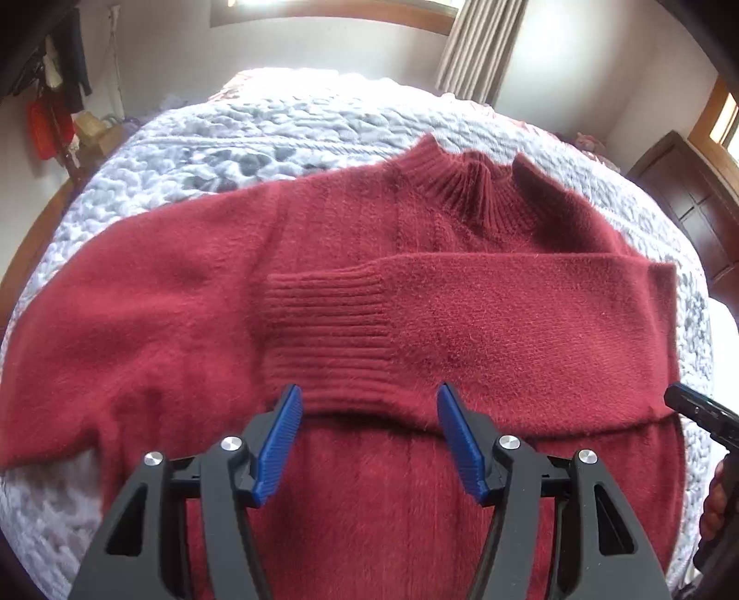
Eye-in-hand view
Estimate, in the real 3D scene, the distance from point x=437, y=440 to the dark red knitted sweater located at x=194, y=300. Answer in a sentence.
The Euclidean distance from point x=437, y=440 to the dark red knitted sweater located at x=194, y=300 measures 14.4 centimeters.
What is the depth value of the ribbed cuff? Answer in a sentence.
The estimated depth of the ribbed cuff from the camera is 13.9 centimeters.
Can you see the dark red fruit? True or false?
false
